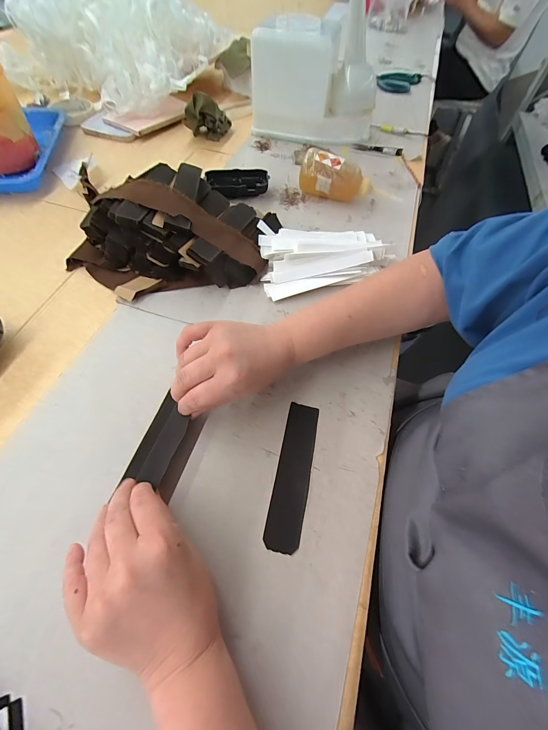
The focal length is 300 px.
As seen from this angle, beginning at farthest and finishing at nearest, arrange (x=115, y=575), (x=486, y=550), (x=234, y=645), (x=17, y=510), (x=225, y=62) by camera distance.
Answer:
(x=225, y=62) → (x=17, y=510) → (x=234, y=645) → (x=115, y=575) → (x=486, y=550)

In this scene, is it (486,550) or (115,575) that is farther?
(115,575)

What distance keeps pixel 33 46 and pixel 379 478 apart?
111.7 cm

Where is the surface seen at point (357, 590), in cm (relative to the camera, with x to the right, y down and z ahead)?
(7.0, 18.8, 25.2)

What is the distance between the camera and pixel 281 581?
254 mm

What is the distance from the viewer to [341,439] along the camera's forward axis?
0.319 m

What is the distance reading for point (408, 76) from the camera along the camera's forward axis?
0.869m

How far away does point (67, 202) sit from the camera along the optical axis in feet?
1.637

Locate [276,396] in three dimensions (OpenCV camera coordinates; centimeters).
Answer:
(0.3, 3.6, 34.2)

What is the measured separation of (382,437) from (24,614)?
0.346 meters

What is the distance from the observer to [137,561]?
7.88 inches

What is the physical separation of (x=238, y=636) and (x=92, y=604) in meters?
0.115

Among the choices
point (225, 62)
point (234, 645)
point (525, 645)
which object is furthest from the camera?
point (225, 62)

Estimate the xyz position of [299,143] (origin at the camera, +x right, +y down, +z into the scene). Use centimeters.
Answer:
(5.5, -47.8, 65.4)

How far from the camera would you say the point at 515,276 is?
0.794 ft

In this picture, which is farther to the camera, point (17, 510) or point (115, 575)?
point (17, 510)

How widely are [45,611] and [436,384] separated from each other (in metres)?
0.492

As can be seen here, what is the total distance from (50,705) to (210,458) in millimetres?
197

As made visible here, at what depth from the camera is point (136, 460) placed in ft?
0.970

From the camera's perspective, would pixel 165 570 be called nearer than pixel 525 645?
No

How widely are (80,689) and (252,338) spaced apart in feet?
0.981

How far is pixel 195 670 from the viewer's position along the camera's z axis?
194 mm

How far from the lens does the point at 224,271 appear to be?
41.5 centimetres
